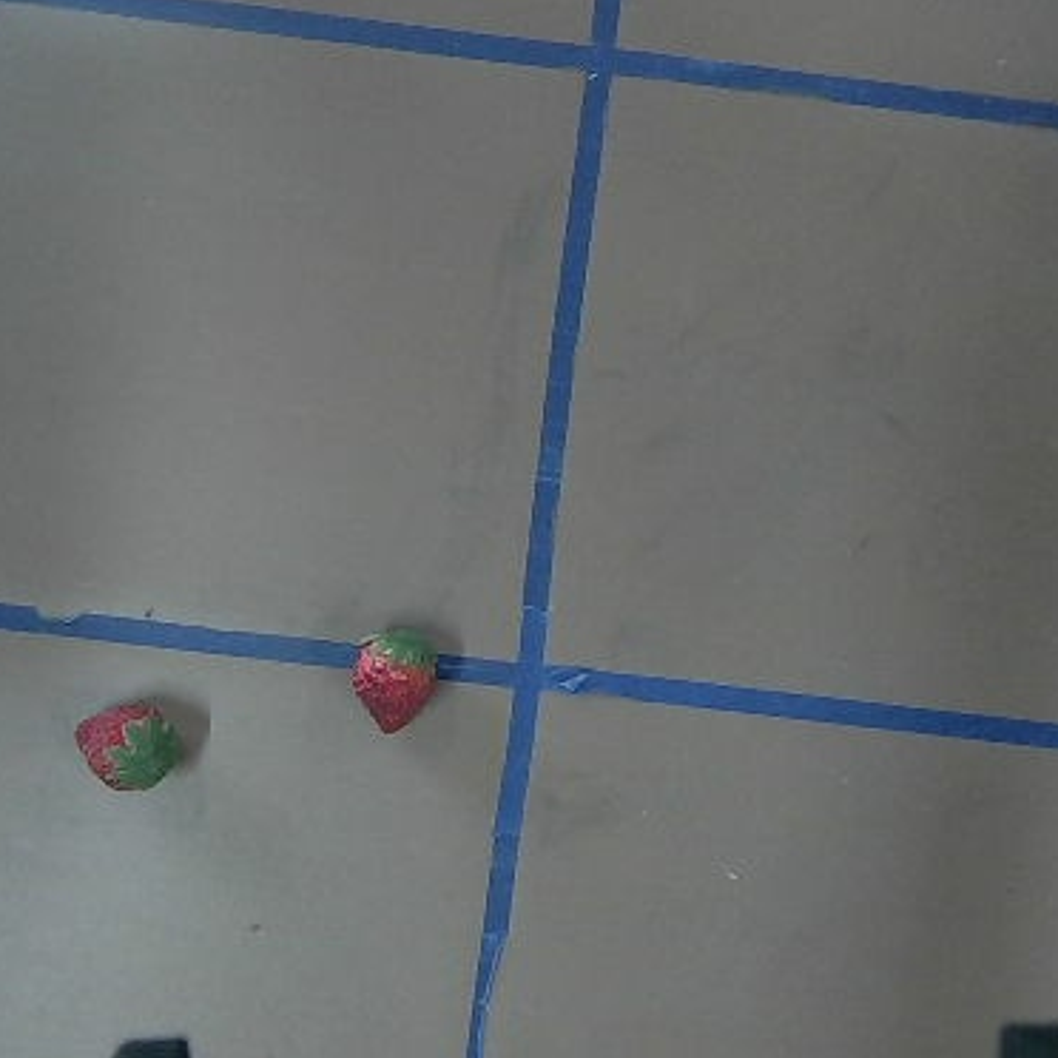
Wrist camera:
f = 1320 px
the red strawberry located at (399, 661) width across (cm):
3.2
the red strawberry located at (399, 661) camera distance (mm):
482
